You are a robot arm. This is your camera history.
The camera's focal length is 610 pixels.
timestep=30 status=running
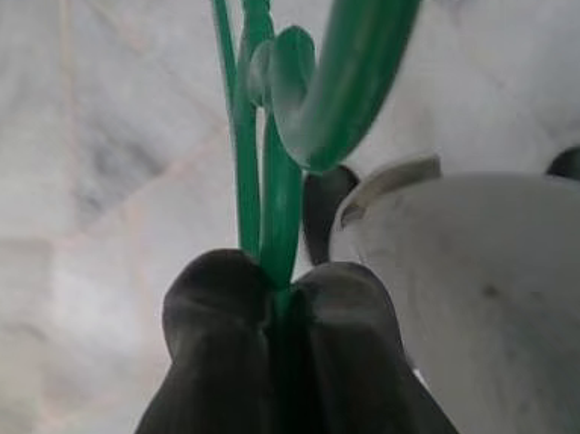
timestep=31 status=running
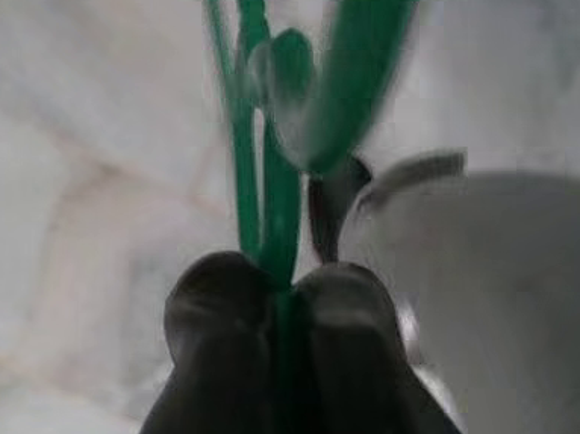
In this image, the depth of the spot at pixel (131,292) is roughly 0.62 m.
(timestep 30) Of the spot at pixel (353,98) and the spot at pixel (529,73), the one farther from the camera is the spot at pixel (529,73).
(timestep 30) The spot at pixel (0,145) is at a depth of 0.62 m.
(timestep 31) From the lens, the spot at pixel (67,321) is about 0.62 m away.
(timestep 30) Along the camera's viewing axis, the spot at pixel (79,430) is 0.67 m out.
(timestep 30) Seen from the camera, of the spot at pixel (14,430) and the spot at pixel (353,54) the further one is the spot at pixel (14,430).
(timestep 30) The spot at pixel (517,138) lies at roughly 0.63 m from the camera.
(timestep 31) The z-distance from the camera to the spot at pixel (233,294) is 0.09 m.
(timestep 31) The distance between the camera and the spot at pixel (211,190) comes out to 0.60 m.
